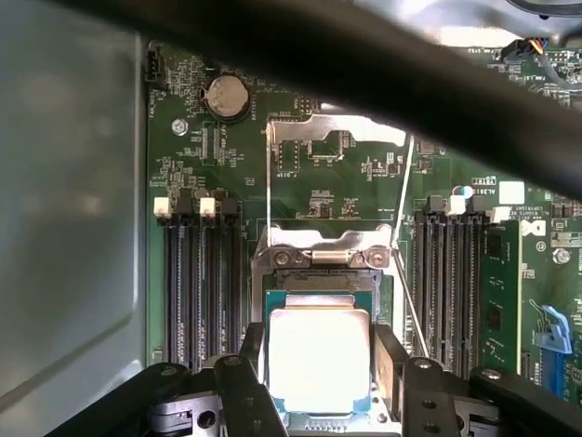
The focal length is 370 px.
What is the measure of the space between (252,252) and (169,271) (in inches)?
1.60

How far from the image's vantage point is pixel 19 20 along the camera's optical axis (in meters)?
0.095

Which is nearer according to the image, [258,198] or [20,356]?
[20,356]

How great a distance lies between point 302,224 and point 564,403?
0.120m

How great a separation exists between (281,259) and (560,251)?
0.470ft

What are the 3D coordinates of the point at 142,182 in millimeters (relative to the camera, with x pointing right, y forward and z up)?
(-72, 179, 17)

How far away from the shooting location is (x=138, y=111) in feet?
0.574

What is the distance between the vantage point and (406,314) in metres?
0.183

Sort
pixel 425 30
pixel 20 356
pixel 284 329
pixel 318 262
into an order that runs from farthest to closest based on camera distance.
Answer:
pixel 425 30 > pixel 318 262 > pixel 284 329 > pixel 20 356

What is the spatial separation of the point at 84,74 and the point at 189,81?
0.059 meters

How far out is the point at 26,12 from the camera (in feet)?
0.320

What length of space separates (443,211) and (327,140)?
0.065 m

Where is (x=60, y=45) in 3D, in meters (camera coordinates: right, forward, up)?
(-0.072, 0.114, 0.054)

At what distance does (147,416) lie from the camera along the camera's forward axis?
91 millimetres

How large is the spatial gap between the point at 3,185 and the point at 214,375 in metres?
0.075

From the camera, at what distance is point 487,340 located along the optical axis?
0.575 ft

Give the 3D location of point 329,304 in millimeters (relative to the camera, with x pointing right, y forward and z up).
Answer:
(16, 154, -36)

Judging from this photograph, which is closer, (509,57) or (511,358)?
(511,358)

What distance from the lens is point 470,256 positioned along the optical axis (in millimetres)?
181

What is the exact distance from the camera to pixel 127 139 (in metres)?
0.167

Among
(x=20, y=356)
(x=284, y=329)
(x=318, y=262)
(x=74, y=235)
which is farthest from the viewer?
(x=318, y=262)

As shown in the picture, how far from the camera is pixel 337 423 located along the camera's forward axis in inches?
6.01

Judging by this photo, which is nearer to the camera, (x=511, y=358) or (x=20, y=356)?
(x=20, y=356)
